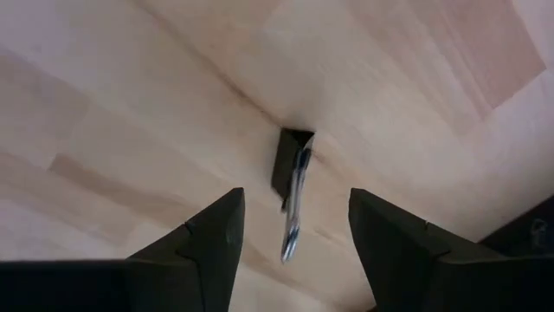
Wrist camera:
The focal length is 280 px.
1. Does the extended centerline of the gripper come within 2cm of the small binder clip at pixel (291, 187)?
yes
